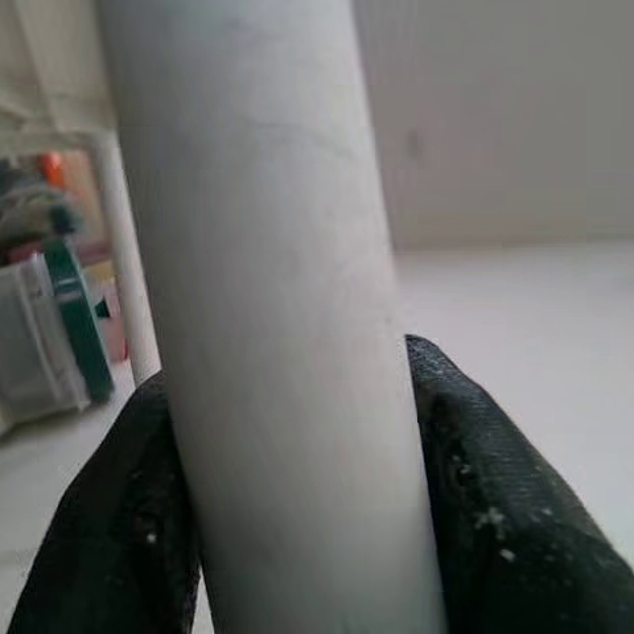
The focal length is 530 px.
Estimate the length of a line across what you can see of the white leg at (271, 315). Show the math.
Real size ≈ 2.9 cm
Endpoints: (159, 335), (394, 295)
Apparent size = √((394 − 159)² + (335 − 295)²) = 238 px
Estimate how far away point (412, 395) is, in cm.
6.7
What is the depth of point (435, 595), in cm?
6.3
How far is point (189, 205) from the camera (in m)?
0.06
